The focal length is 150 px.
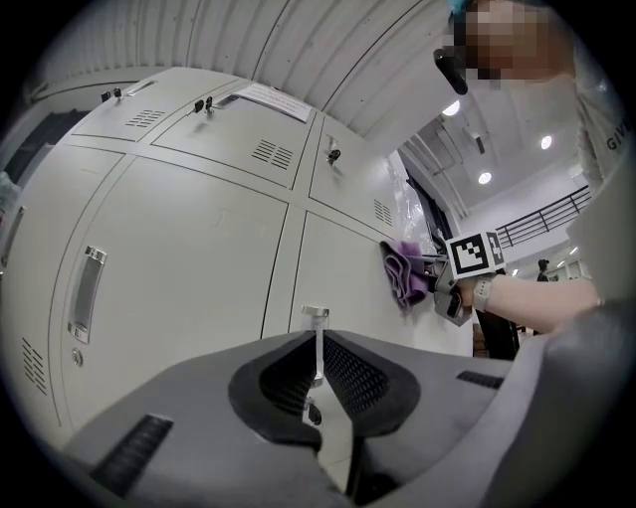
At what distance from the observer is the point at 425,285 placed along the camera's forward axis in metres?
0.26

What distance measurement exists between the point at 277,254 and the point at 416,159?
4.73 meters

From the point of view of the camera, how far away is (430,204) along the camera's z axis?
3.81m

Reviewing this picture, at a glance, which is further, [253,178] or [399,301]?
[399,301]

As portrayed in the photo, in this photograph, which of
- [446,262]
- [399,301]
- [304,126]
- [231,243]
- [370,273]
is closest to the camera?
[231,243]

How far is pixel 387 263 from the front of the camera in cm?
29.8

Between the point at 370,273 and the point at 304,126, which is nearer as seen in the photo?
the point at 370,273

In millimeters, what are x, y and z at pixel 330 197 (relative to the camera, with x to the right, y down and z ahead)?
(25, -111, 283)

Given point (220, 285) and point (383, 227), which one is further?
point (383, 227)

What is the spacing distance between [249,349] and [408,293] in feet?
1.00

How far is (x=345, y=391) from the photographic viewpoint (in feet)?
0.24

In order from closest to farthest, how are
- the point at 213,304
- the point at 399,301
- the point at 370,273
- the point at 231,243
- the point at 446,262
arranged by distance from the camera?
the point at 213,304 → the point at 231,243 → the point at 446,262 → the point at 370,273 → the point at 399,301

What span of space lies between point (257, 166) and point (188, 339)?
0.26m

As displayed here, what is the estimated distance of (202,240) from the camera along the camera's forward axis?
15.1 centimetres

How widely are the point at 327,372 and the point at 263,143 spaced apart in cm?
35.5

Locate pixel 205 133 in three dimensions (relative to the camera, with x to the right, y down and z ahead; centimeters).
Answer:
(-20.0, -21.4, 18.6)

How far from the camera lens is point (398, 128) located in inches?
39.33

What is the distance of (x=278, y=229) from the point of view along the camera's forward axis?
8.12 inches

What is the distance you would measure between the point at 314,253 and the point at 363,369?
17.4cm

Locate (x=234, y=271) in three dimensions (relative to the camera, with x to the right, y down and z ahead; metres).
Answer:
(-0.097, 0.021, 0.161)

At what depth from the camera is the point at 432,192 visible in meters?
3.65

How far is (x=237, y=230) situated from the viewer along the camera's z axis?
177 mm

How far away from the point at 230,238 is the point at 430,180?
5.02m
